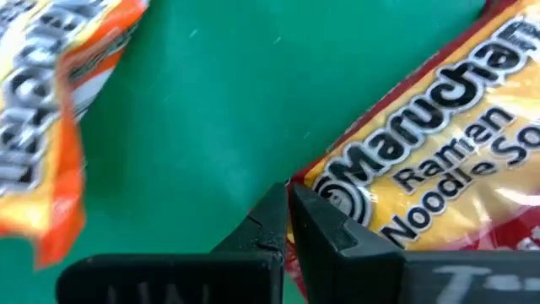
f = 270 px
Operator: Taking 3 cm as the threshold, is the spot at x=278, y=235 beyond it from the camera?
Robot: Yes.
Operator: So how far away from us is the spot at x=52, y=105 in this picture (cm)?
Robot: 9.2 cm.
Operator: So how far away from us is the spot at x=332, y=160 in this picture (cm)?
Robot: 10.0 cm.
Operator: How distant is the spot at x=332, y=160 from the spot at x=236, y=24 (cm)?
Robot: 7.7 cm.
Operator: Calculate the distance from the spot at x=52, y=105 to the spot at x=278, y=235. Measure in cm.
Robot: 8.7 cm.
